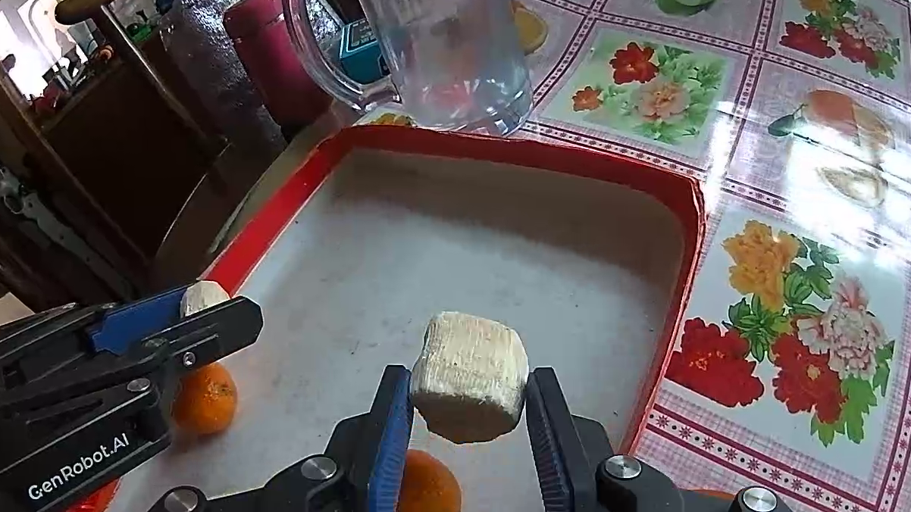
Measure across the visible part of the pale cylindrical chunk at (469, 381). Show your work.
Physical span ~ 3.5 cm
Endpoints: (455, 441), (484, 318)
Span in the image = sqrt((484 - 455)**2 + (441 - 318)**2) = 126 px
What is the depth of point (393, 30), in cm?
22.6
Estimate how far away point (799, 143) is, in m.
0.20
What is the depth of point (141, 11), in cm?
86.9
